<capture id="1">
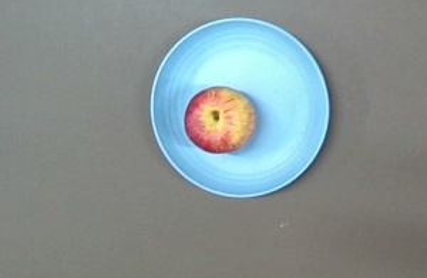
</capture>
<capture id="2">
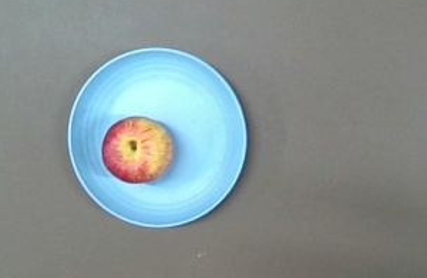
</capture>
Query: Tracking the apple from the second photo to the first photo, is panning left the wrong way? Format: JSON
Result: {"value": "yes"}
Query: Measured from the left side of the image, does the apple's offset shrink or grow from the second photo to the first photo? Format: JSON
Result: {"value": "grow"}
